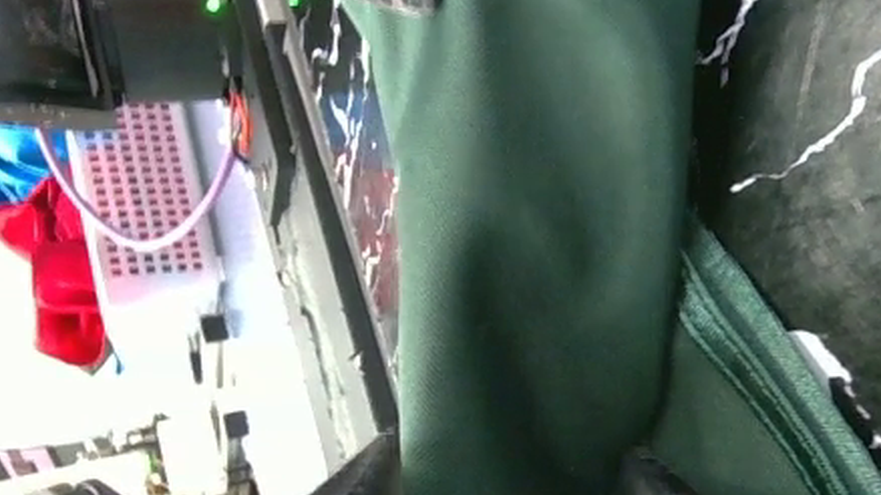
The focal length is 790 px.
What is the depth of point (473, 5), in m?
0.111
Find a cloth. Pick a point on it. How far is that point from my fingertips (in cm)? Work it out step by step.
Where the fingertips would meet: pixel (505, 457), depth ≈ 14.9 cm
Cloth: pixel (39, 226), depth ≈ 69.2 cm
Forward = object depth − fingertip depth = 69.2 − 14.9 = 54.3 cm
Right of the fingertips ≈ -42.0 cm
Down from the fingertips ≈ -13.3 cm
Straight-line distance = √(forward² + right² + down²) = √(54.3² + (-42.0)² + (-13.3)²) = 69.9 cm
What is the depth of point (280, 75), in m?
0.371
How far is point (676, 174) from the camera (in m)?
0.117
